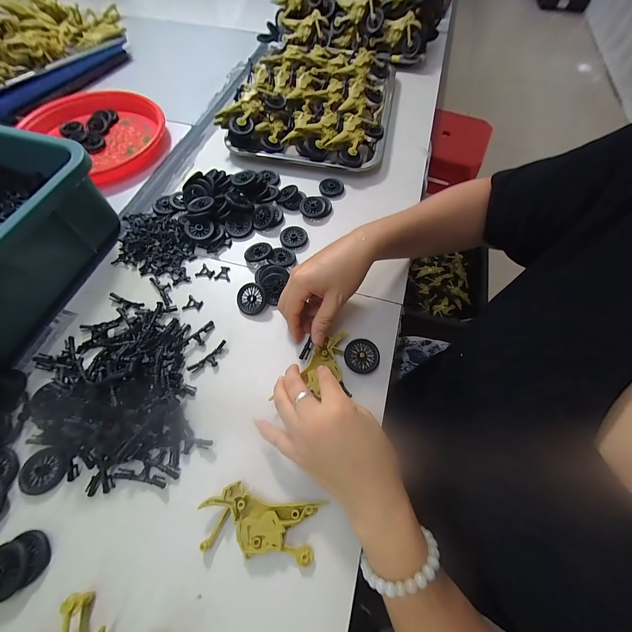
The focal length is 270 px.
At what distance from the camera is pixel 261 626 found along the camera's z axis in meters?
0.212

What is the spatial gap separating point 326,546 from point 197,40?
113.0 centimetres

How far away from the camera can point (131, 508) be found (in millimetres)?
242

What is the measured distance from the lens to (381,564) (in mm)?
191

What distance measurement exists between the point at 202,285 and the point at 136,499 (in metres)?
0.230

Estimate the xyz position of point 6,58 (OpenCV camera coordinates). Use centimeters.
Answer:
(-54.6, -45.5, 48.1)

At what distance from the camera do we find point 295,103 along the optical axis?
493 millimetres

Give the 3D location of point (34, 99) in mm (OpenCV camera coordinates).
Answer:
(-530, -407, 513)

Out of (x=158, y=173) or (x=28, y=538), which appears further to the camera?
(x=158, y=173)

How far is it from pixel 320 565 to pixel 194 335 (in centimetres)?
24.8

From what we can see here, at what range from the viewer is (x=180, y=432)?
268 millimetres

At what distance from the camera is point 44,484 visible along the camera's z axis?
248 mm

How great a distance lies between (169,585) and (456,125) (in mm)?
1345

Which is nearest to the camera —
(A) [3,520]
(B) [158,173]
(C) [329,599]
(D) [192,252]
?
(C) [329,599]

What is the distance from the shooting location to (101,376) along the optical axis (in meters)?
0.256

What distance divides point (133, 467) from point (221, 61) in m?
1.012

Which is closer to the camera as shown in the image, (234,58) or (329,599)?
(329,599)

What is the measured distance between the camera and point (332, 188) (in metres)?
0.427

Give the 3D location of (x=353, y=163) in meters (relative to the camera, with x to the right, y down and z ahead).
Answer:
(0.057, -0.236, 0.422)

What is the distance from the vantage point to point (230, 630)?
21.0 centimetres

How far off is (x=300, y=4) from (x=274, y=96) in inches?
13.84

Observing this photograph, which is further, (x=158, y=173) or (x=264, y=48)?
(x=264, y=48)

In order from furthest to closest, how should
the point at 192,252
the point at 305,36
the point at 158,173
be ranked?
the point at 305,36
the point at 158,173
the point at 192,252
